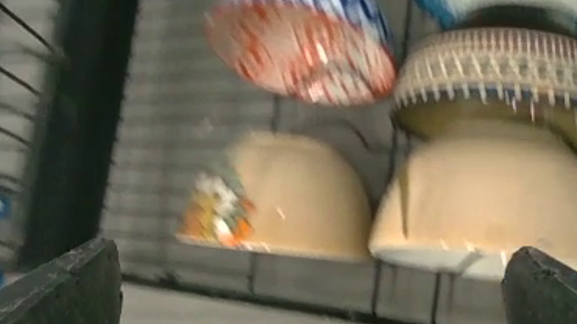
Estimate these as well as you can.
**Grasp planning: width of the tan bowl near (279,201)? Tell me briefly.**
Around 0.094 meters across.

